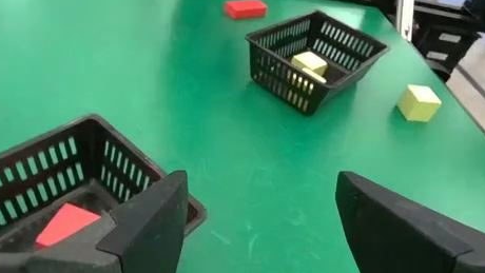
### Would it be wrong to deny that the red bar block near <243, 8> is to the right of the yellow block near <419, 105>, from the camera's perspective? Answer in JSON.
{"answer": "no"}

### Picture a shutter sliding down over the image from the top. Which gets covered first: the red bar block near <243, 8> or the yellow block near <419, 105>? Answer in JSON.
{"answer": "the red bar block"}

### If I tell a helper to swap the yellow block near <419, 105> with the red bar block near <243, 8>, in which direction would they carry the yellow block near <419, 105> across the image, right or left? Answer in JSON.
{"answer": "left"}

